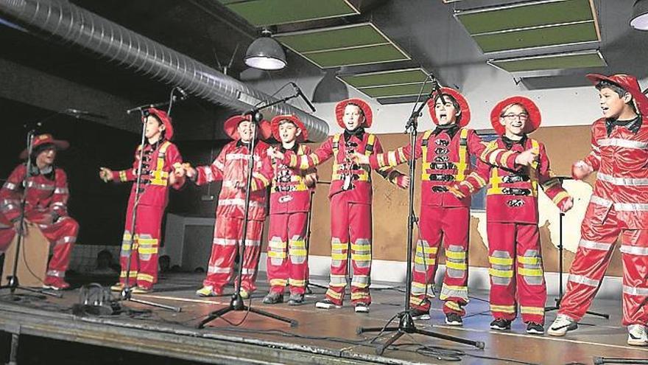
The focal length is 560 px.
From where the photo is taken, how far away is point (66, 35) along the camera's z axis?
5.58 m

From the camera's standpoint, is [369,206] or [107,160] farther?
[107,160]

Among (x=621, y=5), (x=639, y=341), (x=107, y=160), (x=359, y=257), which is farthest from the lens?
(x=107, y=160)

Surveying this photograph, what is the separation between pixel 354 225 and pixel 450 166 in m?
0.91

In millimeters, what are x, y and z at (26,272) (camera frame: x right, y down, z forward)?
(-3066, 927, 5785)

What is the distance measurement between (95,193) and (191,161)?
2171 mm

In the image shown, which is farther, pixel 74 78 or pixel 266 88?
pixel 266 88

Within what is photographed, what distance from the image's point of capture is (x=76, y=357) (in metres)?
4.08

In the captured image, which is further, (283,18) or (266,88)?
(266,88)

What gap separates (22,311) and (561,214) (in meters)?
4.60

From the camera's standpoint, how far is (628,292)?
139 inches

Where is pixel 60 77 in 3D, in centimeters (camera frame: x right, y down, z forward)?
(-399, -159, 849)

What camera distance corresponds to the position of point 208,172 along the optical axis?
18.1ft

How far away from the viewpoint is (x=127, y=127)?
966 centimetres

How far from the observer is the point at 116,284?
5.88m

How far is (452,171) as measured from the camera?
166 inches

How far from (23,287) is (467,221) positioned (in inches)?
157

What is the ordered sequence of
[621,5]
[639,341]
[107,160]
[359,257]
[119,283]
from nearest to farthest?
1. [639,341]
2. [359,257]
3. [119,283]
4. [621,5]
5. [107,160]

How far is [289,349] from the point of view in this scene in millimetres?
2930

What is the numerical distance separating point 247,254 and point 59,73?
16.5ft

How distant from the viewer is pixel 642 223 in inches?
137

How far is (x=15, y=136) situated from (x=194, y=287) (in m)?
3.48

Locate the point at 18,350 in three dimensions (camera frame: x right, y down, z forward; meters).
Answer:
(-2.00, 1.10, 3.67)
